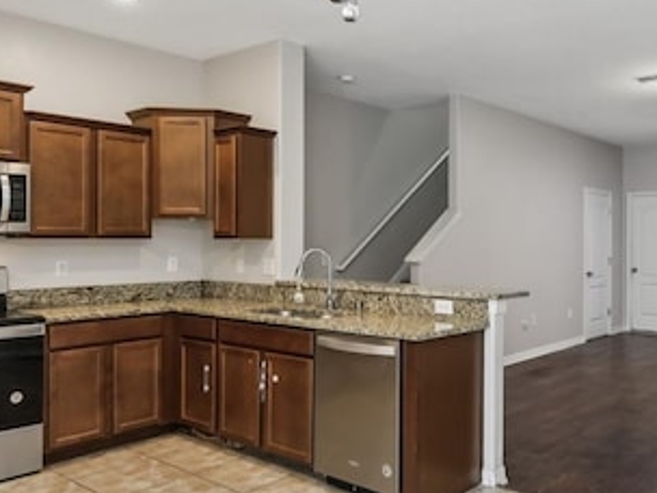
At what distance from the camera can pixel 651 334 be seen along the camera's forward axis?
850 centimetres

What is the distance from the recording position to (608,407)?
4.85 metres

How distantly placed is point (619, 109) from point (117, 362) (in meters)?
5.19

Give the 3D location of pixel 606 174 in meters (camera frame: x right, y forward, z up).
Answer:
(3.79, 8.43, 0.99)

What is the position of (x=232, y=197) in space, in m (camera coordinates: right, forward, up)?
(-0.61, 4.48, 0.33)

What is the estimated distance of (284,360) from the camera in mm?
3729

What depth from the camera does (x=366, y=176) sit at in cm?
676

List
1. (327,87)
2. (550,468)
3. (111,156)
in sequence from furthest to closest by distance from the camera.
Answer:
1. (327,87)
2. (111,156)
3. (550,468)

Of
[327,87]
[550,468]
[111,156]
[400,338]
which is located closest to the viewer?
[400,338]

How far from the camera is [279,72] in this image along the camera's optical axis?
4608 millimetres

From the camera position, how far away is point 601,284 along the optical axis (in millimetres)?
8352

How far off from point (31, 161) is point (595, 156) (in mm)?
6655

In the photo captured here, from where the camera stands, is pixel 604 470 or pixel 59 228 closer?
pixel 604 470

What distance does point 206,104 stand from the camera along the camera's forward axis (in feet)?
17.2

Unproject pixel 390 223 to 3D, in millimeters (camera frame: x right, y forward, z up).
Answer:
(689, 6963, 244)

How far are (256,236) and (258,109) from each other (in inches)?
36.5

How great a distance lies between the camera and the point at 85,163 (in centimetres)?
436

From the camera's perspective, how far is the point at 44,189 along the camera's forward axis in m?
4.20

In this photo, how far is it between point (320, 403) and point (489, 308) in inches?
40.6

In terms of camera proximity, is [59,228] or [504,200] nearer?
[59,228]

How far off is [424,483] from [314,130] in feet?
12.8

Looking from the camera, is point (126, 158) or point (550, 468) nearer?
point (550, 468)

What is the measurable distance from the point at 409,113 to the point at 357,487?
4.44 meters
